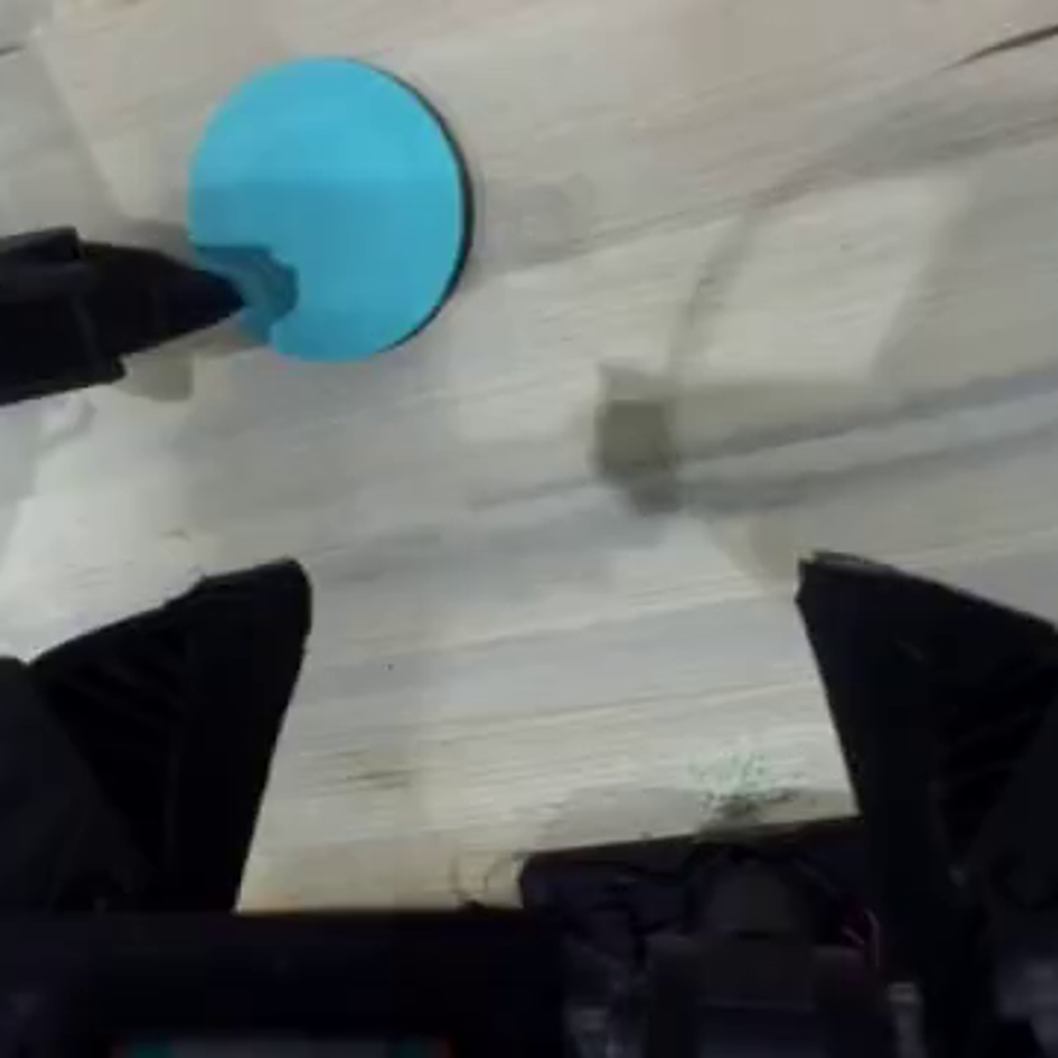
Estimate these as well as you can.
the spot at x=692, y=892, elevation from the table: 0.7 inches
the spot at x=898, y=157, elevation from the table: 0.0 inches
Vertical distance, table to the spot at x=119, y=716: 12.4 inches
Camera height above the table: 16.4 inches
